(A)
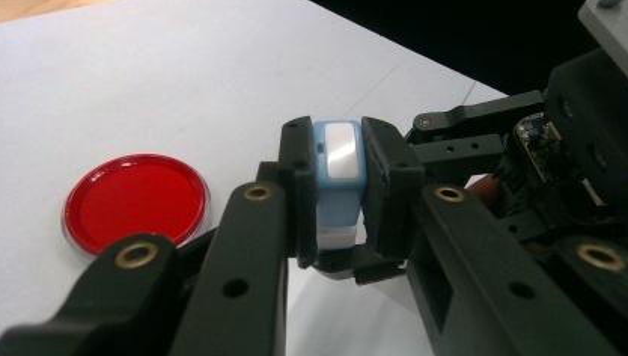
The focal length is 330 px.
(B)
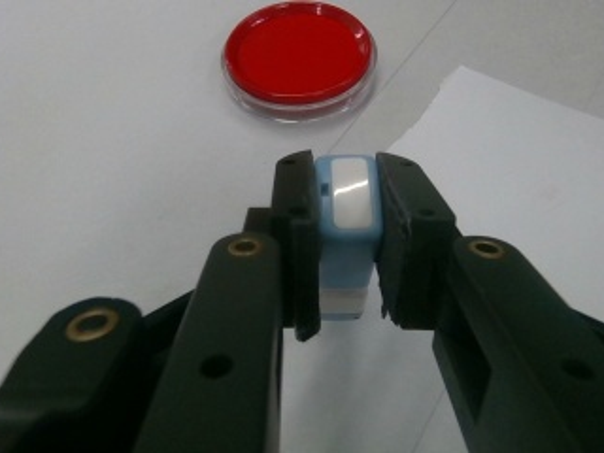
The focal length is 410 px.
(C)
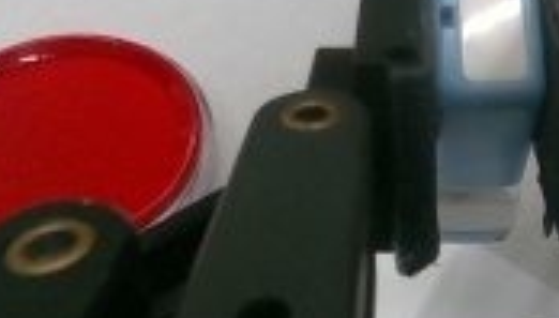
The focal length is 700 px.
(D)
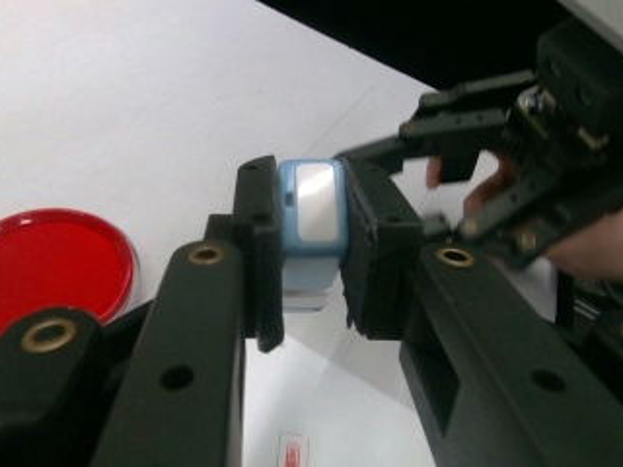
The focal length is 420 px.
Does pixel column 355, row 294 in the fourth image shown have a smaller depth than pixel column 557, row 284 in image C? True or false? true
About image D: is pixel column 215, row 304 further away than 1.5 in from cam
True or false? true
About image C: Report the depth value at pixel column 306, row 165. 2.9 in
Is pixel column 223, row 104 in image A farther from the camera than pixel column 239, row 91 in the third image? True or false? true
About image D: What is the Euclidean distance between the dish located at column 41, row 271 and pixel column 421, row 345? 6.9 in
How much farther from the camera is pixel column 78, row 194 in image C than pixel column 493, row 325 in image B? 5.6 in
